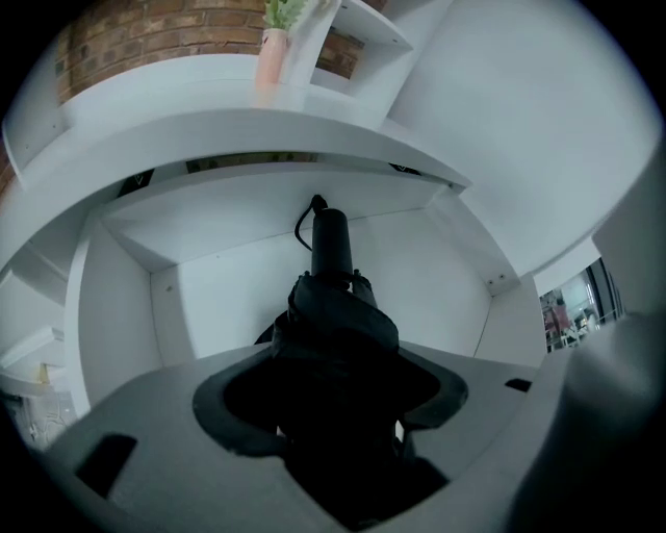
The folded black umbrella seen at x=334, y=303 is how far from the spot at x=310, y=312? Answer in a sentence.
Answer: That's roughly 16 millimeters.
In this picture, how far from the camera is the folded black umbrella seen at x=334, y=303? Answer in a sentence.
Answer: It's roughly 97 millimeters from the lens.
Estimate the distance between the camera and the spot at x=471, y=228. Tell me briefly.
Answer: Roughly 302 millimeters from the viewpoint.
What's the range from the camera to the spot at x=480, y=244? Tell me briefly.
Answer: Close to 299 millimeters.
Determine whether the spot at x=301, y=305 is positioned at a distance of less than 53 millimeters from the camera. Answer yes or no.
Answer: no
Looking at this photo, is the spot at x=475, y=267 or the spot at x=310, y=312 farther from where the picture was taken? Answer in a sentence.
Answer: The spot at x=475, y=267 lies farther out.
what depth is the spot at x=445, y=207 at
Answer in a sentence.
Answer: The spot at x=445, y=207 sits about 321 millimeters away.
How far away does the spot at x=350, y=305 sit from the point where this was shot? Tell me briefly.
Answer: 97 millimeters from the camera.
